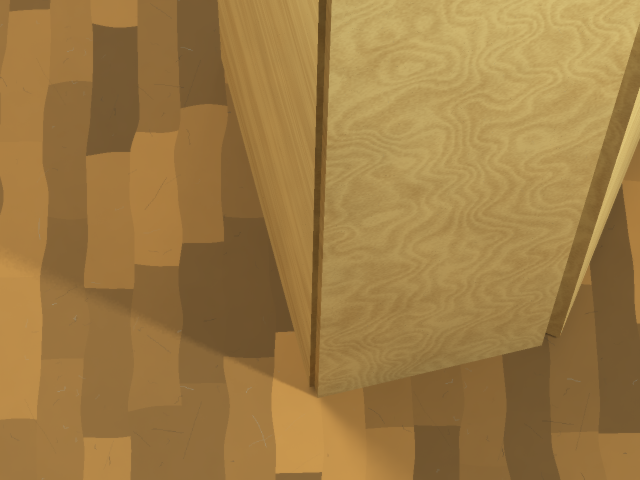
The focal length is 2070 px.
Please tell me the depth of the spot at pixel column 224, row 437 as seen from the camera. Report lengths in m. Just the number. 1.36
For this image, determine the depth of the spot at pixel column 479, row 315. Report lengths in m. Just the number. 1.31
How far from the camera would you say the spot at pixel column 560, row 283 is in m? Just the number. 1.32
How far is the spot at pixel column 278, row 200 from where the picture was taken in m? Just the number. 1.30
What's the camera depth reading for the spot at pixel column 618, row 154 in m? Just the number. 1.14
